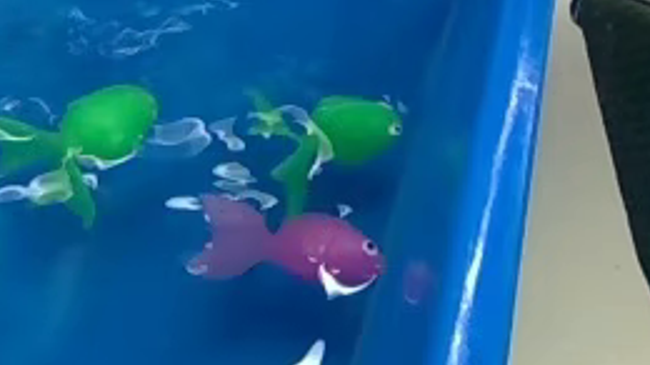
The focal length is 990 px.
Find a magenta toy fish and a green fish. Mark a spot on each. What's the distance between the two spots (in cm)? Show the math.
Magenta toy fish: at (328, 253), depth ≈ 20.9 cm
Green fish: at (106, 128), depth ≈ 22.5 cm
Difference across the image ≈ 5.5 cm
Depth difference = 22.5 − 20.9 = 1.6 cm
Distance = √(difference across the image² + depth difference²) = √(5.5² + 1.6²) = 5.7 cm
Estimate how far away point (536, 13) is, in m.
0.185
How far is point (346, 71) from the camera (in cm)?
25.3
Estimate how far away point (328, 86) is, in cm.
24.9
